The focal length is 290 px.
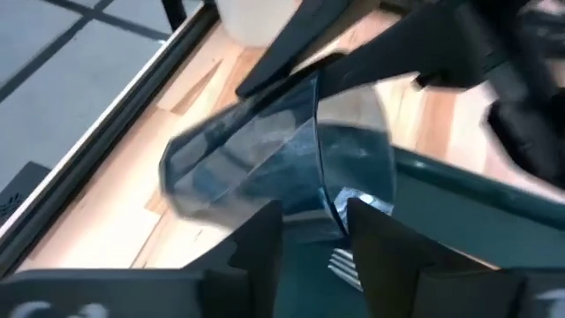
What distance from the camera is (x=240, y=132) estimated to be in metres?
0.12

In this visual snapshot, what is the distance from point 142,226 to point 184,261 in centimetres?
5.7

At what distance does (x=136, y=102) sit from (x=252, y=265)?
33.0cm

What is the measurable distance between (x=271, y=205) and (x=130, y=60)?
5.691 feet

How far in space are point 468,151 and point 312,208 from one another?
0.29 meters

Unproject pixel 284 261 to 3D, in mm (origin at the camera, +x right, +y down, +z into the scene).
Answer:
(0, 91, 264)

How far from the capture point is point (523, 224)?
279 millimetres

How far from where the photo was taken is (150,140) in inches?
12.63

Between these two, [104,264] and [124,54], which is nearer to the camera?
[104,264]

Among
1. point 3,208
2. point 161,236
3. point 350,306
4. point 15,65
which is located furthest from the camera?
point 15,65

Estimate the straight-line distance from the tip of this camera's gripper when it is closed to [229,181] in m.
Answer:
0.04

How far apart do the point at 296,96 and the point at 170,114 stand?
0.894 ft

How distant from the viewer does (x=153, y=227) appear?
0.916 ft

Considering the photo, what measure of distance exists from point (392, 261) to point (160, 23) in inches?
76.68

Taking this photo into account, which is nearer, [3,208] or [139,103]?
[139,103]

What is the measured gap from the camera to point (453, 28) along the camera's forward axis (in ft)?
0.28

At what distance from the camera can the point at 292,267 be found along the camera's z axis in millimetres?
262

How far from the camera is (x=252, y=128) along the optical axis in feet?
0.38

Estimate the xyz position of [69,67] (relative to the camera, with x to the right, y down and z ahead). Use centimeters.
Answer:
(-113.8, -49.9, 149.2)

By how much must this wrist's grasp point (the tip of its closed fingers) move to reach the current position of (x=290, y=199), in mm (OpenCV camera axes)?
(-8, -5, 0)

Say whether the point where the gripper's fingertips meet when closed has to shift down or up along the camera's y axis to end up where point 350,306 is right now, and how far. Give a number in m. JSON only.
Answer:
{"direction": "down", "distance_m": 0.107}

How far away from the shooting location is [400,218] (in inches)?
11.11

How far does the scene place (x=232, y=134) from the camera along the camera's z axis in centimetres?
12.2

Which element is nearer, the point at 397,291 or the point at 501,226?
the point at 397,291

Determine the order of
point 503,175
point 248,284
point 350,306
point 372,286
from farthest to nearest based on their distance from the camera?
point 503,175
point 350,306
point 372,286
point 248,284

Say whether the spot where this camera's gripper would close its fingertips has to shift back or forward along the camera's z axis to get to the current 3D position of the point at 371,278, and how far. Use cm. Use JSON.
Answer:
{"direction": "back", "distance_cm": 2.9}

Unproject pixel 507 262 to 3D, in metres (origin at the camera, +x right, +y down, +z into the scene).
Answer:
(0.207, 0.094, 0.263)
